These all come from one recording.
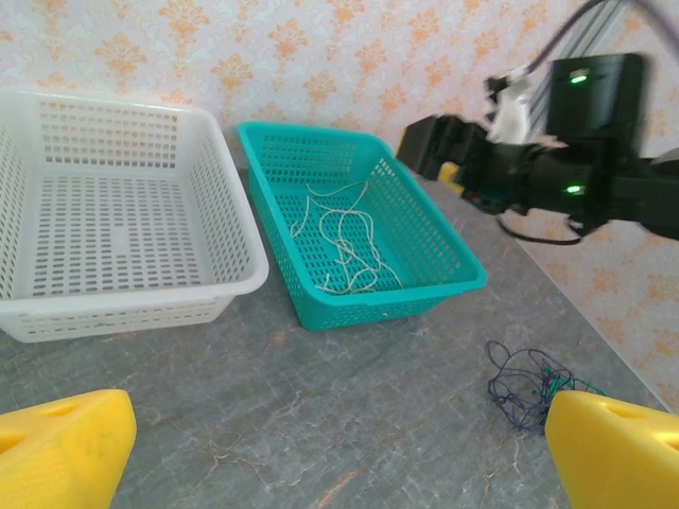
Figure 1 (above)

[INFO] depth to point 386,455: 43.5 centimetres
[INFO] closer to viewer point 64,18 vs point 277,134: Point 64,18
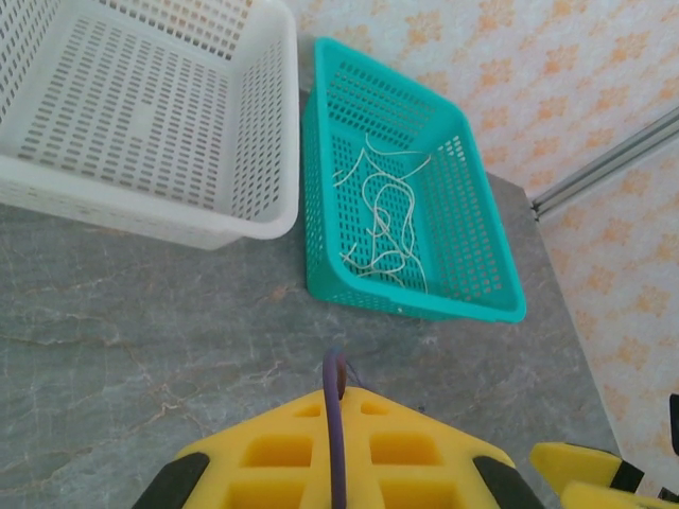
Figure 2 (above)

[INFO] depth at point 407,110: 61.2 centimetres
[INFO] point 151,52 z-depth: 48.5 centimetres
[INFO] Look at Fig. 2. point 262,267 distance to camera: 43.6 centimetres
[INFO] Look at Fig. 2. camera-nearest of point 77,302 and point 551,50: Point 77,302
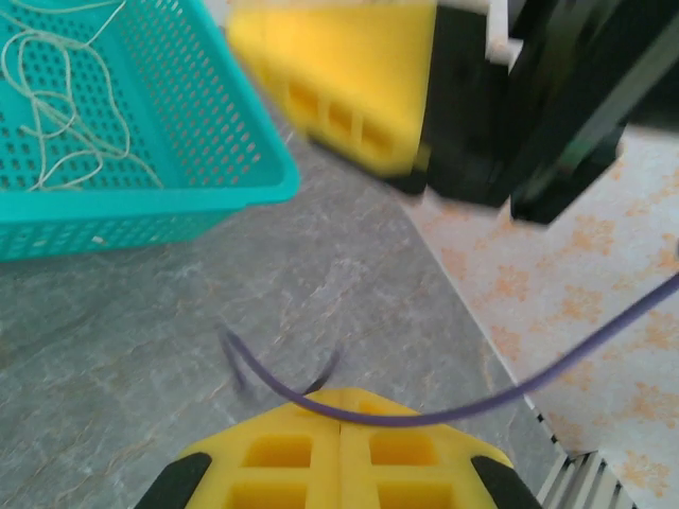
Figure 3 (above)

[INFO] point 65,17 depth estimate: 39.9 centimetres
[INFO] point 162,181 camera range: 36.2 centimetres
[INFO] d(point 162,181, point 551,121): 34.4 centimetres
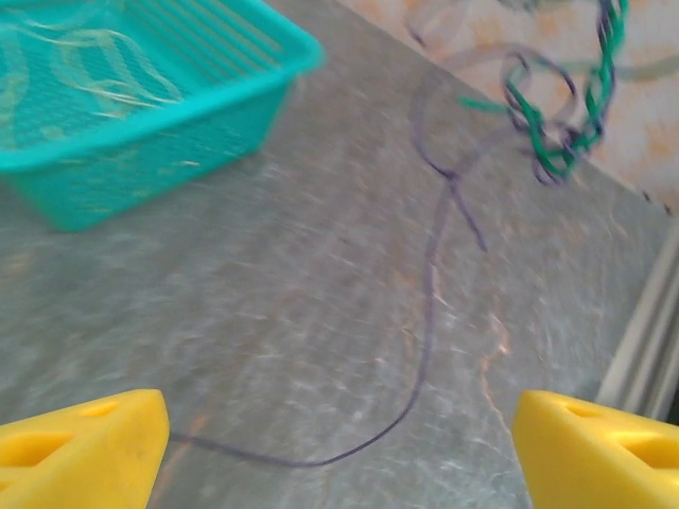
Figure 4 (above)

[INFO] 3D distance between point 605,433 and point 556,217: 42.5 centimetres
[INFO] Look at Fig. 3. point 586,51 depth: 6.7 centimetres
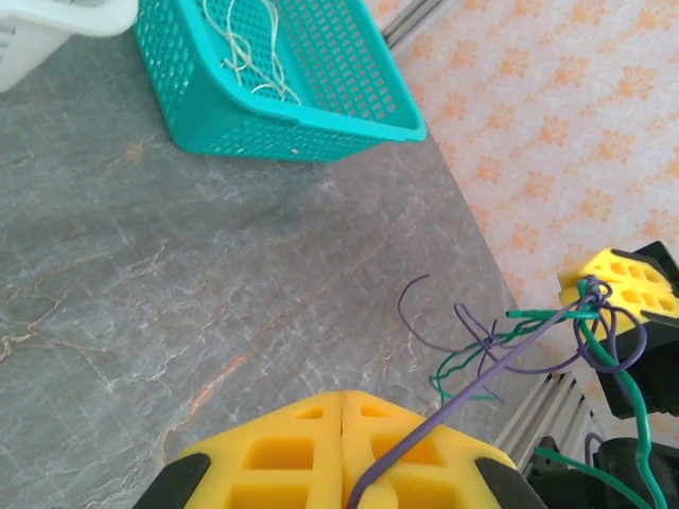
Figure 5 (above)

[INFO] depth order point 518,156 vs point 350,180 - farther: Point 518,156
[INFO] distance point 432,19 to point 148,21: 65.6 centimetres
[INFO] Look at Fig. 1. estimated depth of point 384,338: 54.6 centimetres
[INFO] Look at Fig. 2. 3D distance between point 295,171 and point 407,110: 31.3 centimetres
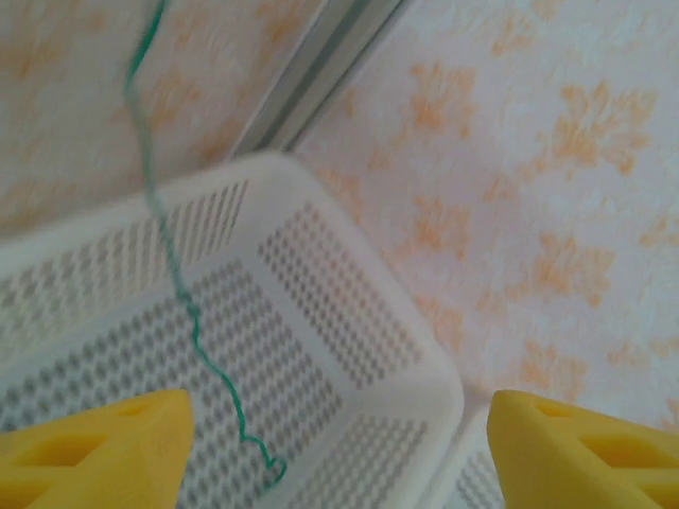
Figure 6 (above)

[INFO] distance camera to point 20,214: 23.1 centimetres
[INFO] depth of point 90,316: 29.5 centimetres
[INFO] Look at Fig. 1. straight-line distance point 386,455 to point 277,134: 47.1 centimetres
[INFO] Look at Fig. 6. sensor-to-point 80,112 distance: 19.5 centimetres
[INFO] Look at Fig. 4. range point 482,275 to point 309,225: 15.9 centimetres
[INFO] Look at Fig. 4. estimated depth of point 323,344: 29.6 centimetres
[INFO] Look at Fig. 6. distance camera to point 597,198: 24.8 centimetres
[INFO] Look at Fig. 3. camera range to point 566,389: 56.9 centimetres
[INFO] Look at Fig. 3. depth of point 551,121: 7.9 centimetres
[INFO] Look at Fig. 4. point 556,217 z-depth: 44.3 centimetres
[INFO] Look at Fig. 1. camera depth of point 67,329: 37.9 centimetres
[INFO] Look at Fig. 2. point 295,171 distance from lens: 37.1 centimetres
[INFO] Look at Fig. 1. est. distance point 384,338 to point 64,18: 54.2 centimetres
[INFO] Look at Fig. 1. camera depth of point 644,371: 73.1 centimetres
